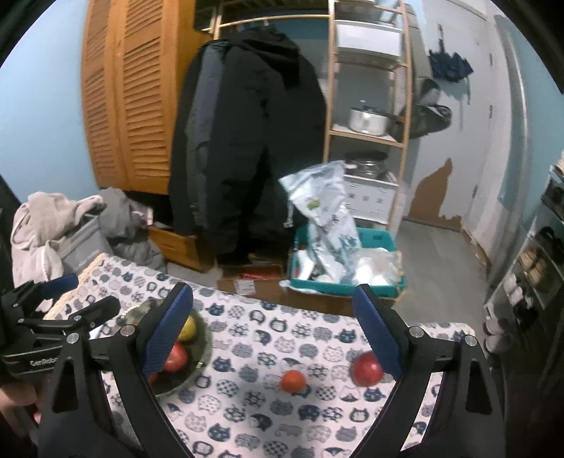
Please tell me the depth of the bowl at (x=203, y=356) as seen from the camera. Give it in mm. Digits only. 341
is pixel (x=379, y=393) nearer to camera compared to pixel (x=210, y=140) Yep
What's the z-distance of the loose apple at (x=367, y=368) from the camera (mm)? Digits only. 302
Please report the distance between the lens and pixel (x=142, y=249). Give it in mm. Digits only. 941
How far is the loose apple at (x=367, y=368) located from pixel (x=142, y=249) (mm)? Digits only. 1044
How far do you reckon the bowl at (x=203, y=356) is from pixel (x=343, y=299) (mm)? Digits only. 415
